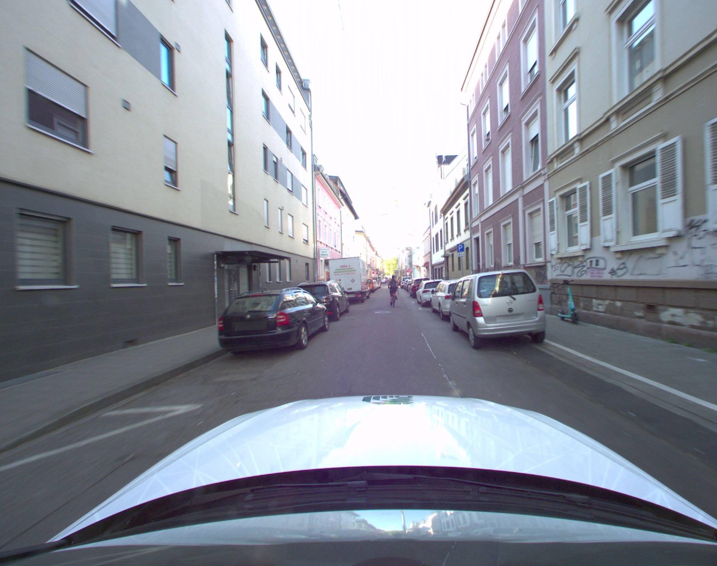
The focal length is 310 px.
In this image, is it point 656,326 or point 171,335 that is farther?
point 171,335

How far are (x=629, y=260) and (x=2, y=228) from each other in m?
12.1

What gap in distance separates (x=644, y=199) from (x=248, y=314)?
373 inches

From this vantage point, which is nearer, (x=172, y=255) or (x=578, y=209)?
(x=578, y=209)

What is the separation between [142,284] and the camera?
8.39m

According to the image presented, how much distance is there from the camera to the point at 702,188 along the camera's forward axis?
4842 millimetres

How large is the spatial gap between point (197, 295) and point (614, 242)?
12.0 m

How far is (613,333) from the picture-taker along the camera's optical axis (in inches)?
256

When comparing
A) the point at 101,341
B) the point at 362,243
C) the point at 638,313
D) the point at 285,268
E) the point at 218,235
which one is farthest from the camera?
the point at 362,243

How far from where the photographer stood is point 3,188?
5.59 meters

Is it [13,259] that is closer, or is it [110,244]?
[13,259]

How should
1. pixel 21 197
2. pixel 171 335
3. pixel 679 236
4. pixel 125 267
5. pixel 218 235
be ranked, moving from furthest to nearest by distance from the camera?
pixel 218 235 > pixel 171 335 > pixel 125 267 > pixel 21 197 > pixel 679 236

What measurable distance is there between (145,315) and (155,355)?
196cm

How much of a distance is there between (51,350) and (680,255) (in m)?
11.9

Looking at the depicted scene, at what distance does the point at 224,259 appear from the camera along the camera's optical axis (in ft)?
40.2

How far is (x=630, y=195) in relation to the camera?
6.70 meters

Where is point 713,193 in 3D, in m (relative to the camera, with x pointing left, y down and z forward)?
(-5.91, -1.47, 4.63)

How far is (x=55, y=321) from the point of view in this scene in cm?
636

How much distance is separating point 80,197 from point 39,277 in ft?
5.82

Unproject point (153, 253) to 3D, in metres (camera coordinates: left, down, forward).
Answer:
(5.44, -0.78, 8.74)

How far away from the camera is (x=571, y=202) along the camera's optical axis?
370 inches

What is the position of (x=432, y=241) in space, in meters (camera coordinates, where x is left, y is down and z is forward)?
(-10.01, -5.48, 40.23)

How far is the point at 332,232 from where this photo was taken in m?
33.9
